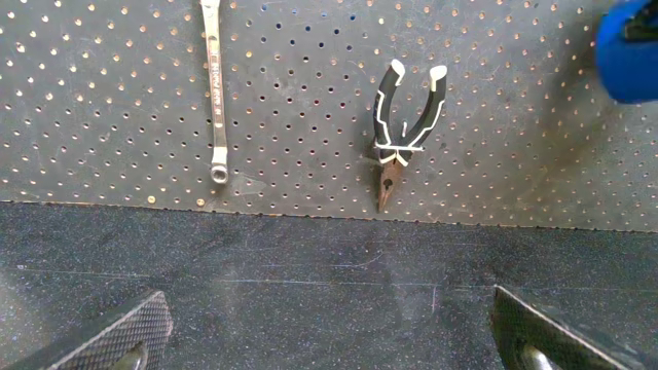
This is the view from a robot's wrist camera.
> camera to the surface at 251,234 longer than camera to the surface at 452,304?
yes
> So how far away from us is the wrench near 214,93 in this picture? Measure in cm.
30.6
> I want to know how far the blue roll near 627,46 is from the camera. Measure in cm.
26.9
